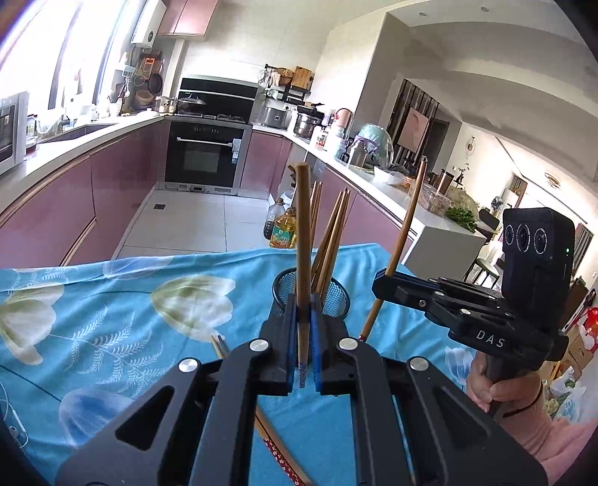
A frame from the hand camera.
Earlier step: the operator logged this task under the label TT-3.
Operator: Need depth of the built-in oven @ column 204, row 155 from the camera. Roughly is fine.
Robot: Its depth is about 2.0m.
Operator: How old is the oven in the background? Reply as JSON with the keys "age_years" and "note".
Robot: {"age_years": null, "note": "The oven's age can't be told from the photo."}
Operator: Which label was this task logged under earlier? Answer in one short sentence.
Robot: The task was logged under the label TT-3.
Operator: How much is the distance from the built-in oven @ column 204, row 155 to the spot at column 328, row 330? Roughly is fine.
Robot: Close to 2.4m.
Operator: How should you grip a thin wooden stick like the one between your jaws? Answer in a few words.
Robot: Gently but firmly, without snapping it.
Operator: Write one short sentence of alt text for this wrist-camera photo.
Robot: A robotic gripper works over a blue patterned tablecloth in a kitchen with pinkish-purple cabinets.
